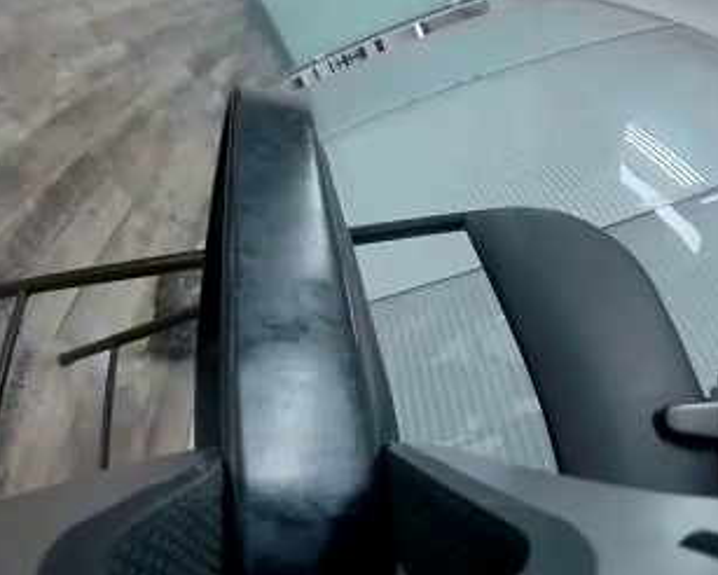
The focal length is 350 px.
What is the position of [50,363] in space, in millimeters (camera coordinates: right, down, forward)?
(-582, 150, 518)

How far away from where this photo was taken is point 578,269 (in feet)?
1.181

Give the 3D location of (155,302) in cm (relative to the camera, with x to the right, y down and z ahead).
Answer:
(-54.0, 4.3, 84.6)

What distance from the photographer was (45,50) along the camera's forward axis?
60.8cm

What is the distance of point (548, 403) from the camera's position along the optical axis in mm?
317

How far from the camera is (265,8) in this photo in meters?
2.737

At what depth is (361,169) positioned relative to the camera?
55.73 inches

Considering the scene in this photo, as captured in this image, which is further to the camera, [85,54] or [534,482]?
[85,54]

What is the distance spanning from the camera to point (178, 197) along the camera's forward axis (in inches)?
42.24

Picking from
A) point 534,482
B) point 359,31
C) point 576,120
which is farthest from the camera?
point 359,31

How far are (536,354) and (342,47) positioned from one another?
148.45 inches

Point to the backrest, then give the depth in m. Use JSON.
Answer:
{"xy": [588, 333], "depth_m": 0.331}

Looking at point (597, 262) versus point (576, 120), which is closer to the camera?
point (597, 262)

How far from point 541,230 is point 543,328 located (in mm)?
117

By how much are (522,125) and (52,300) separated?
5.020 feet

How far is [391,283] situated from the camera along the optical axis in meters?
0.950

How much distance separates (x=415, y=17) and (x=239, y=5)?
1703 mm

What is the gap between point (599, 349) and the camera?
12.73 inches
